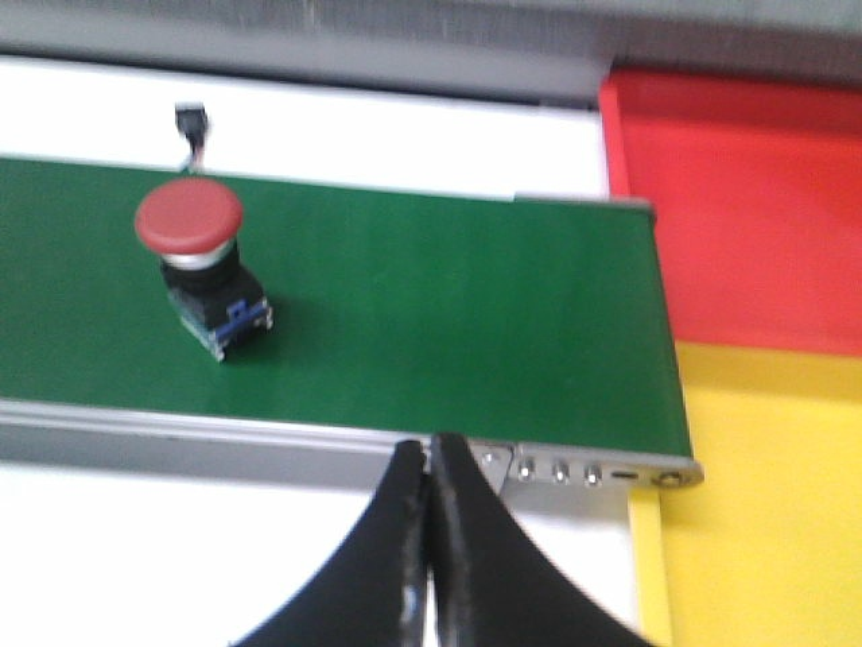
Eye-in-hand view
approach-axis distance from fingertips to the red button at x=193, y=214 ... 14.6 cm
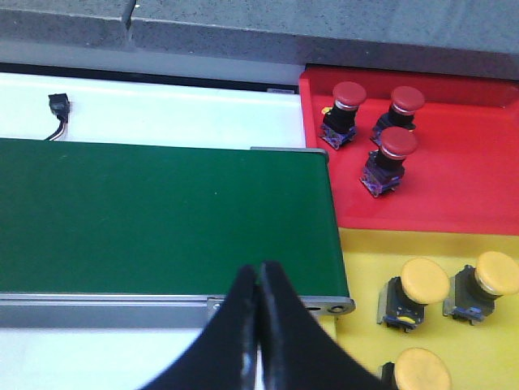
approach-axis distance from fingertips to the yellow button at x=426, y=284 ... 16.5 cm
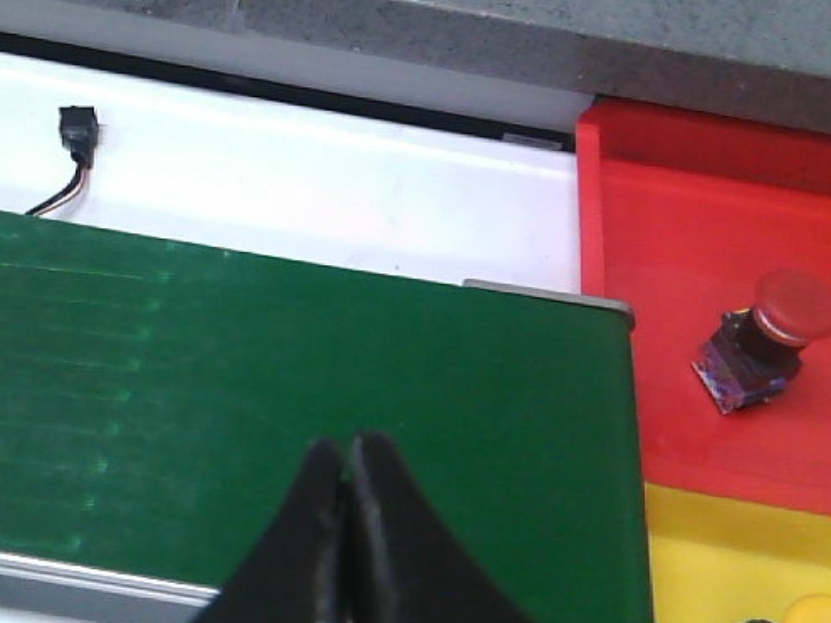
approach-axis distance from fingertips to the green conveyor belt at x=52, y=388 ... 19.5 cm
